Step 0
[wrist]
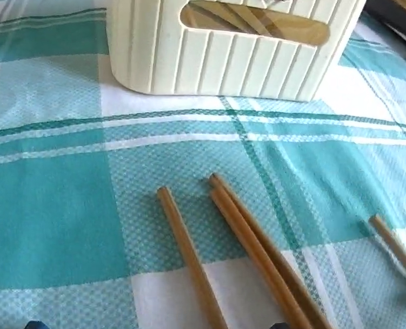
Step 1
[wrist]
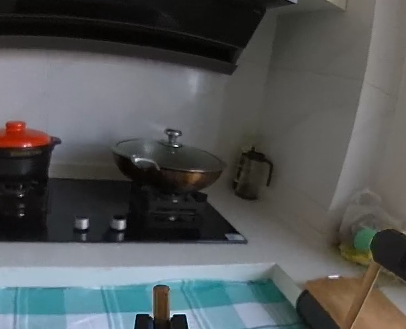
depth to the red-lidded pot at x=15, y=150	69.6 cm
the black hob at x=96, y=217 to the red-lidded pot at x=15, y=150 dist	26.7 cm
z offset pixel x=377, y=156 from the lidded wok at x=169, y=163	13.2 cm
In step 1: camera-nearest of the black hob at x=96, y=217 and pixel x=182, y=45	The black hob at x=96, y=217
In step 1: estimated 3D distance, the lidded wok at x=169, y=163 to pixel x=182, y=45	45.7 cm
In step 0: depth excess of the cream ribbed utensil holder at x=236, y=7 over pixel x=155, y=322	6.1 cm
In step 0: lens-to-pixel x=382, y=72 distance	33.8 cm
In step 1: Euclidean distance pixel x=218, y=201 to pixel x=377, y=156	55.8 cm
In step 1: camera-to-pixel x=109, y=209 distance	86.9 cm
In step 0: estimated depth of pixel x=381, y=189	19.8 cm
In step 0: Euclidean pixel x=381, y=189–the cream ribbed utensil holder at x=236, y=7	14.2 cm
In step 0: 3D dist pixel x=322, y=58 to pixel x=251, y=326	17.8 cm
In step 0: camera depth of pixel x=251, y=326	12.0 cm
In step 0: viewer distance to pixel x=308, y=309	12.7 cm
